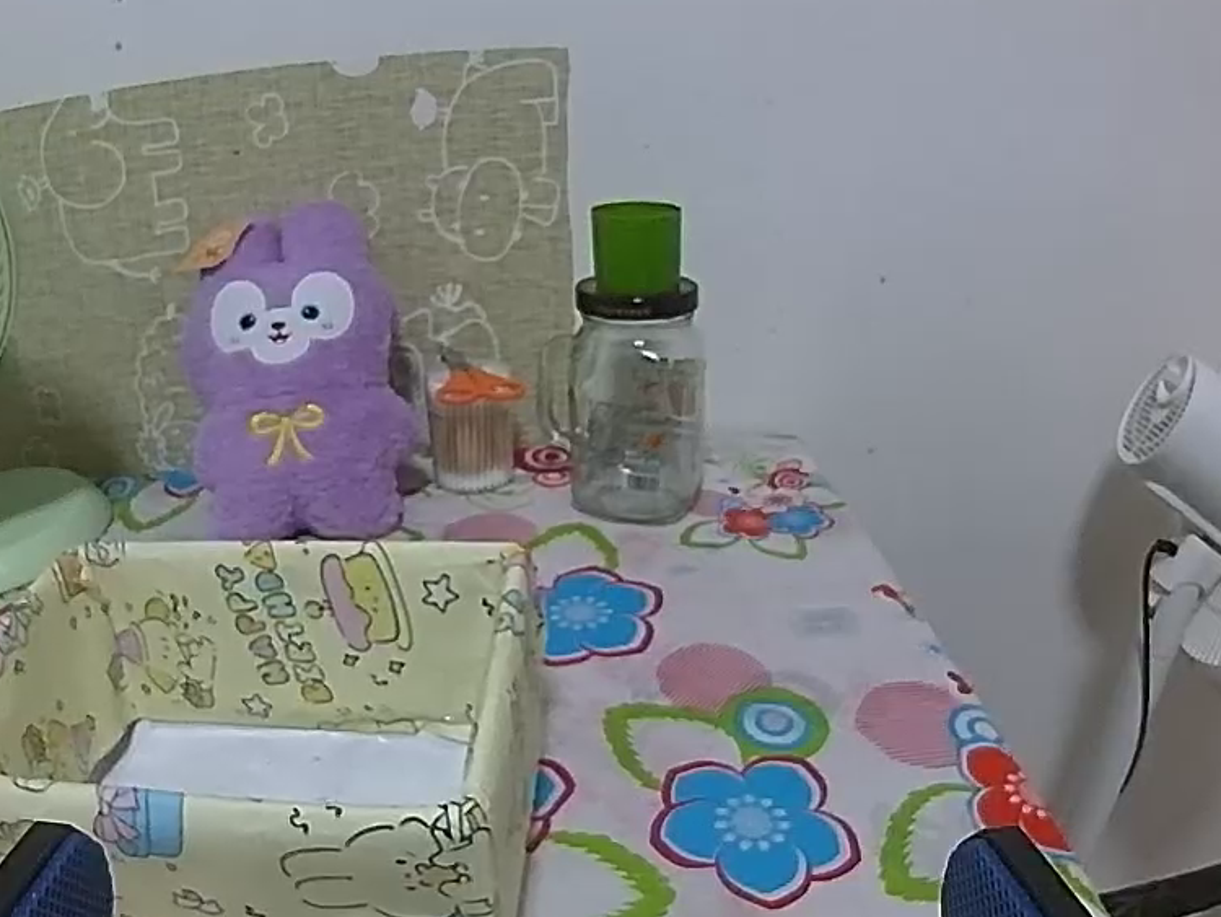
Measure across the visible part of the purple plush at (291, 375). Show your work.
True size ≈ 12.2 cm
Edges: (192, 386), (388, 365)
Size in pixels = √((388 - 192)² + (386 - 365)²) = 197 px
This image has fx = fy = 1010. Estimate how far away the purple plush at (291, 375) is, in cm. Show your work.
Distance = focal length × true size / size in pixels = 1010 × 12.2 / 197 = 62.5 cm
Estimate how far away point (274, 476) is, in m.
0.571
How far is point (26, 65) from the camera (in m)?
0.572
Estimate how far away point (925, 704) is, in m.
0.428
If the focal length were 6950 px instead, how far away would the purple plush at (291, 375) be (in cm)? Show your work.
Distance = focal length × true size / size in pixels = 6950 × 12.2 / 197 = 430.4 cm
